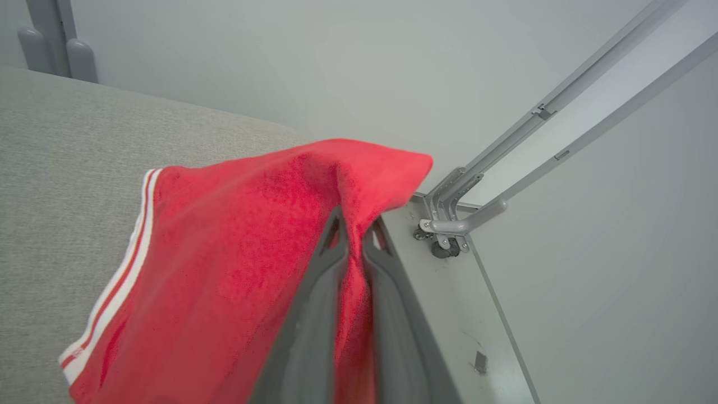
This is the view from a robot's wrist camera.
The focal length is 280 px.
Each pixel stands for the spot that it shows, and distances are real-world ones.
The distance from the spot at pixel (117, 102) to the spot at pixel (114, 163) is 10.0 centimetres.
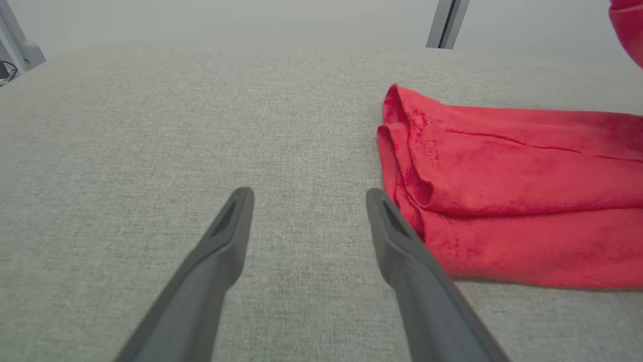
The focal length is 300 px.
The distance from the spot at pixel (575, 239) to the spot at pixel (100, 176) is 27.4 centimetres.
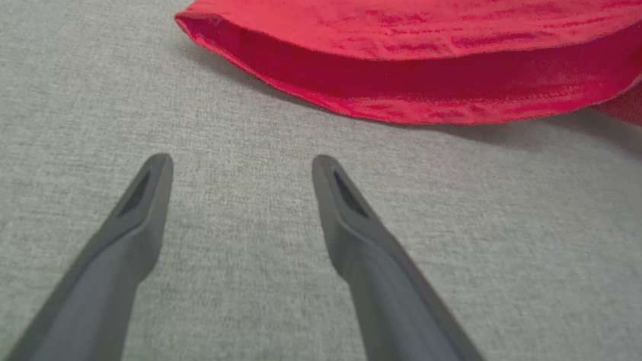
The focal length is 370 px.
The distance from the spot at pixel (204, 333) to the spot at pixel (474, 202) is 12.0 centimetres.
